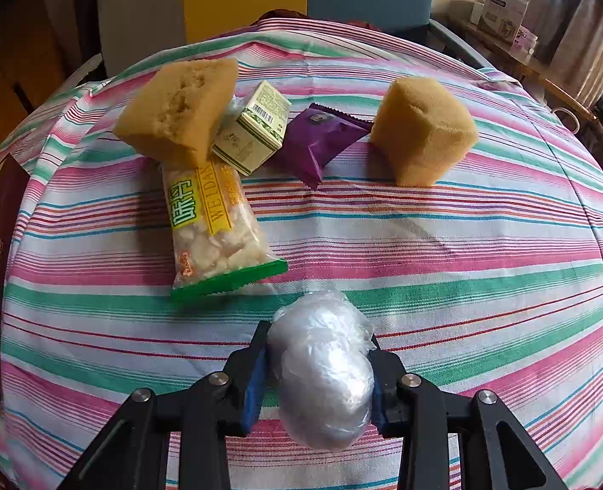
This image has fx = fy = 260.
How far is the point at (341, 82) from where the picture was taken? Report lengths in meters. 0.243
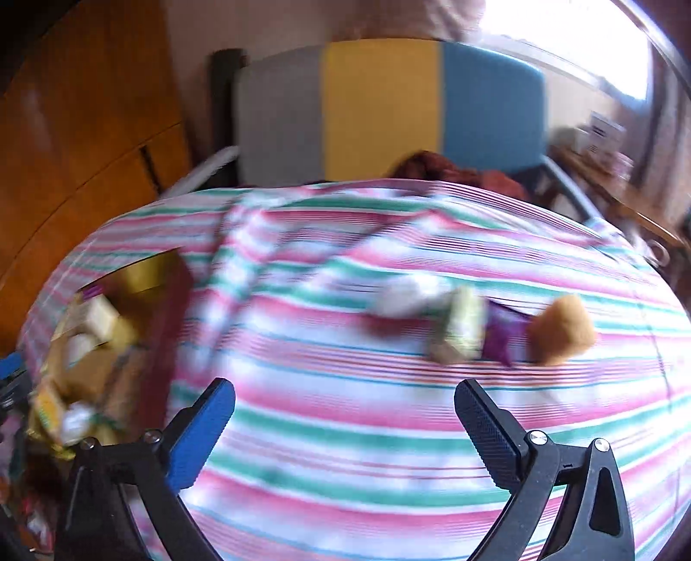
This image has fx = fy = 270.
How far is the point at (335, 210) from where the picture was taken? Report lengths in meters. 0.383
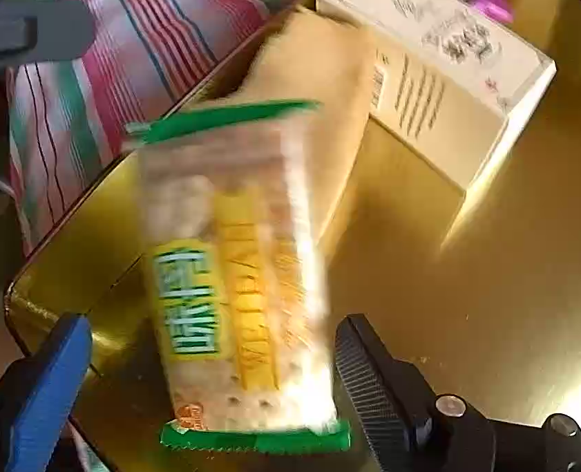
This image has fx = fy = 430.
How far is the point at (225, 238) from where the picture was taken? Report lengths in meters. 0.123
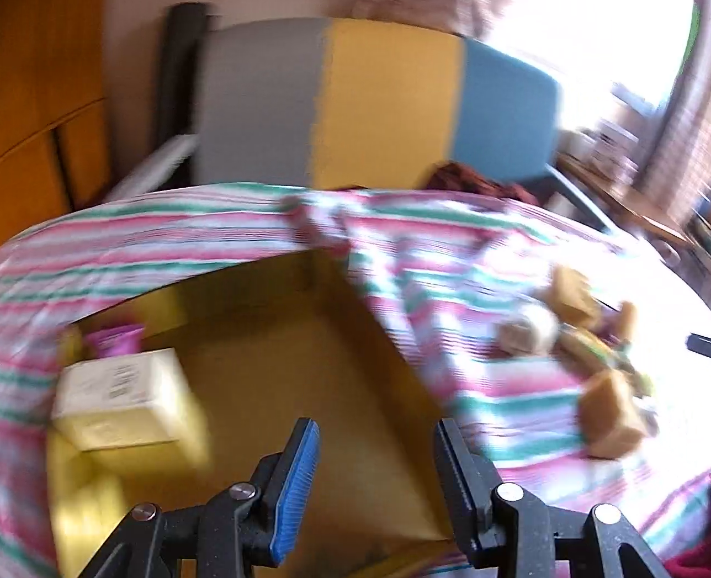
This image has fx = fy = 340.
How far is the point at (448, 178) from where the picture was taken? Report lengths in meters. 0.742
